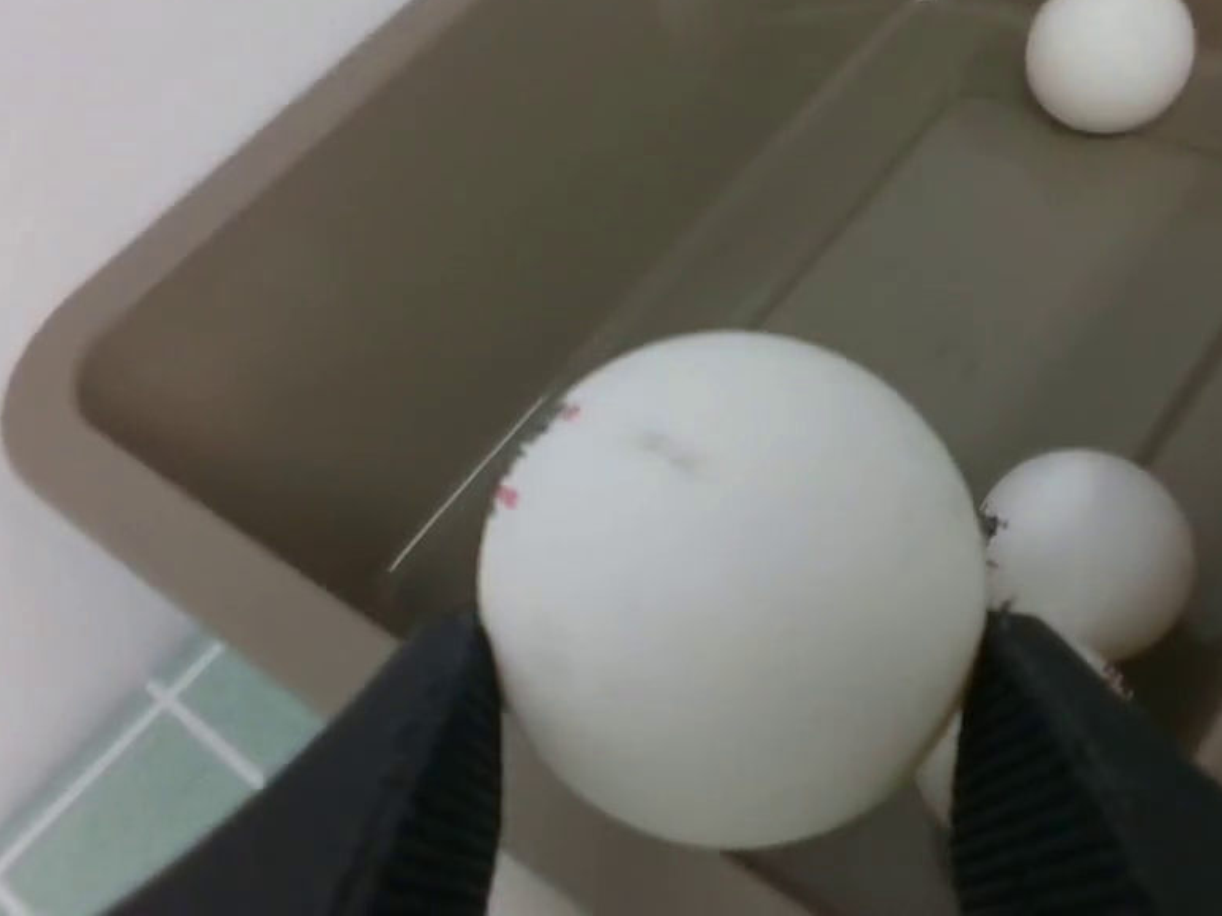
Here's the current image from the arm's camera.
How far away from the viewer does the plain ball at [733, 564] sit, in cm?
10.2

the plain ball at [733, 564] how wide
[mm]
38

